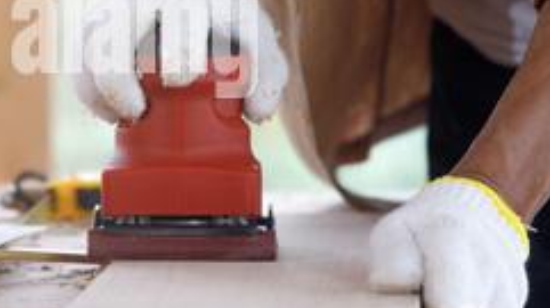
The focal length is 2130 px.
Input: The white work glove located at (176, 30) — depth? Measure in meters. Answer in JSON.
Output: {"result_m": 1.36}
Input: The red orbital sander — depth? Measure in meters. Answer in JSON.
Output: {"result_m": 1.32}
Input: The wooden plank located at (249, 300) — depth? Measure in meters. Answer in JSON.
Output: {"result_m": 1.20}
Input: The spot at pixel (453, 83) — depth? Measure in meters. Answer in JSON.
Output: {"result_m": 1.78}
